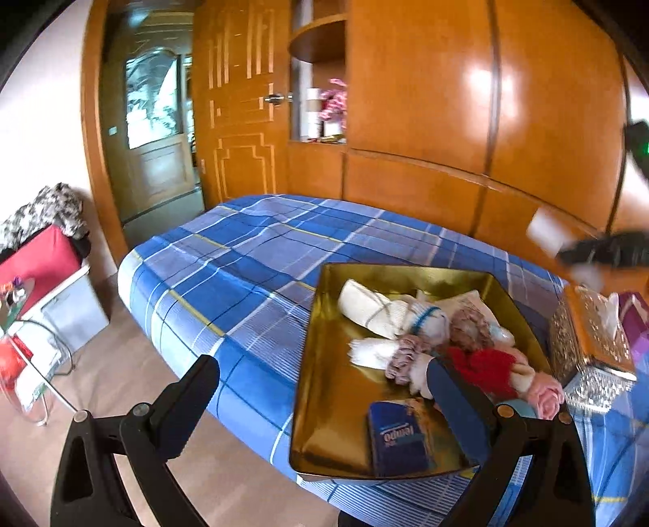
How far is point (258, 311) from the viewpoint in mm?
336

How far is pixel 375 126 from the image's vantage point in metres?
0.549

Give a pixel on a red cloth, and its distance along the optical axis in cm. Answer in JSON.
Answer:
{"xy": [483, 365], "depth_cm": 18.6}

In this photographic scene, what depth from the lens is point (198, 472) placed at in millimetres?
508

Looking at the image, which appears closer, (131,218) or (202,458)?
(202,458)

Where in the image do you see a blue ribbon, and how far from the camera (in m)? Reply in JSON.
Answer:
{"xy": [420, 320], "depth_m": 0.264}

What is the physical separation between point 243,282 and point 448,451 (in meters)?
0.365

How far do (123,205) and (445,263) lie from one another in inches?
131.37

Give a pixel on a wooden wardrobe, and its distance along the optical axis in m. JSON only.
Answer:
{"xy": [426, 101], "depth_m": 0.440}

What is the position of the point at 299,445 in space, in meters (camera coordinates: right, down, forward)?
(-0.020, 0.143, 0.184)

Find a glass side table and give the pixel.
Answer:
(37, 365)

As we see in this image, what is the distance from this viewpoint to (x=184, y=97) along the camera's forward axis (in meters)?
2.282

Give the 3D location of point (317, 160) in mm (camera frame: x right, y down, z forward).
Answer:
(-14, -377, 702)

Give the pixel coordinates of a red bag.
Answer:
(41, 260)

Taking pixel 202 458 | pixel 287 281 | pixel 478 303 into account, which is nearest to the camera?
pixel 478 303

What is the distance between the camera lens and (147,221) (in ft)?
7.679

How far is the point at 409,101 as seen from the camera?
1.515ft

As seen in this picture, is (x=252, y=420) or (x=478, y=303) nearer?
(x=252, y=420)

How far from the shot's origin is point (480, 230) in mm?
530

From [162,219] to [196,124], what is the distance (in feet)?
4.751

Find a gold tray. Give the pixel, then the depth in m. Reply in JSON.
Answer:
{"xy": [333, 405], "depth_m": 0.229}

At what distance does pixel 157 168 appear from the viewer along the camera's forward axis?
2427mm

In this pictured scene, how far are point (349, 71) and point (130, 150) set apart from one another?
299.4 centimetres
